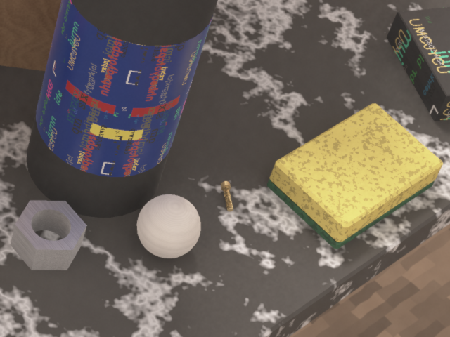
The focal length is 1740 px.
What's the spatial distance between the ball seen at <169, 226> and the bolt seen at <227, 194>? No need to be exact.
Around 8 cm.

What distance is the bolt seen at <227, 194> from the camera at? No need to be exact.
Close to 113 cm.

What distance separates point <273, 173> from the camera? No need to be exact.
Estimated at 114 cm.

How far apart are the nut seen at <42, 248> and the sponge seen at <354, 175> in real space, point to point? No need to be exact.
Straight line: 22 cm.

